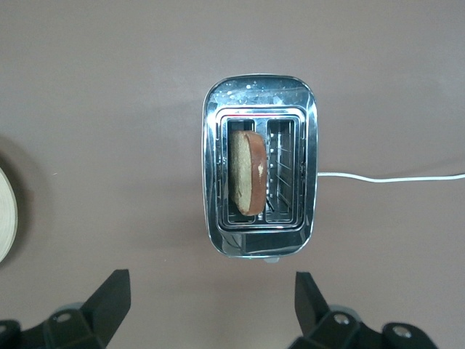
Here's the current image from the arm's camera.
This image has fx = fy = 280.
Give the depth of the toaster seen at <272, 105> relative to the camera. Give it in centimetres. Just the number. 36.1
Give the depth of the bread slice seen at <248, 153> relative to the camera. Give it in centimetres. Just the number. 32.9
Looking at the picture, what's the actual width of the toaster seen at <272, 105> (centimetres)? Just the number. 15.2
